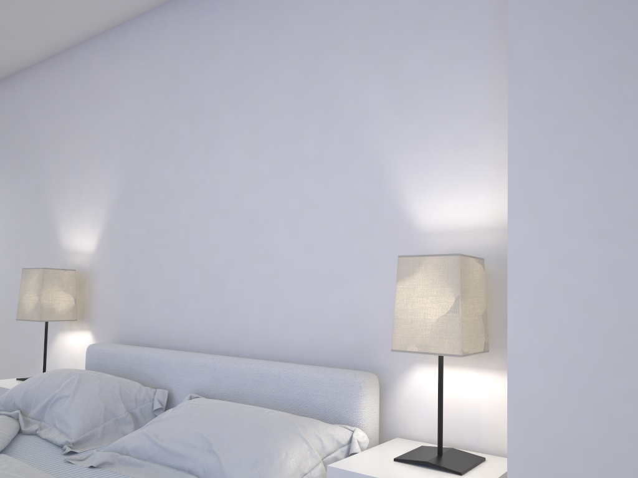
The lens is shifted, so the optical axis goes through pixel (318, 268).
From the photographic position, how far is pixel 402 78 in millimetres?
1906

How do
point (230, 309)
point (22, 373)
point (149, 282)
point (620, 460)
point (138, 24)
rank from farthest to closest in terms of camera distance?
point (22, 373) → point (138, 24) → point (149, 282) → point (230, 309) → point (620, 460)

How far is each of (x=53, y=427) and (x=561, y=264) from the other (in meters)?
1.90

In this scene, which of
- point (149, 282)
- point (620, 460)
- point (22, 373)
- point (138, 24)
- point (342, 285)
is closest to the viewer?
point (620, 460)

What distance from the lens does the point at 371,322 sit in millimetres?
1926

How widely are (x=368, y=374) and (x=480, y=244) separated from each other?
1.80ft

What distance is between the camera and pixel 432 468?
1.50 m

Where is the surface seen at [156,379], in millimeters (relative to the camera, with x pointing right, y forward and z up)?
(-690, 2337, -472)

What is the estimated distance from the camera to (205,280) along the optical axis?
2.44m

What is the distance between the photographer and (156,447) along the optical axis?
5.70 ft

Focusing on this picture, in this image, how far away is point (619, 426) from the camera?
1.19 m

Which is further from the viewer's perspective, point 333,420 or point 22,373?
point 22,373

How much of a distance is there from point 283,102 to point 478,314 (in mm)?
1201

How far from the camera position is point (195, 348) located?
2453mm

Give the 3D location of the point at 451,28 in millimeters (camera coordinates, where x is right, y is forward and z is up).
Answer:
(434, 1808, 788)

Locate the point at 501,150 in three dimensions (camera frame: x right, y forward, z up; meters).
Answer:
(0.56, 1.69, 0.36)

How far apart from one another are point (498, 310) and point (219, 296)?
3.97ft

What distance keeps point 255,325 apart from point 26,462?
0.92 meters

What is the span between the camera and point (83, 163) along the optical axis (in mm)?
3088

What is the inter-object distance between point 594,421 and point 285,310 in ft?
3.96

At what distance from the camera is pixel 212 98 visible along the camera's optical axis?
2480 millimetres

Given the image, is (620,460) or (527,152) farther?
(527,152)
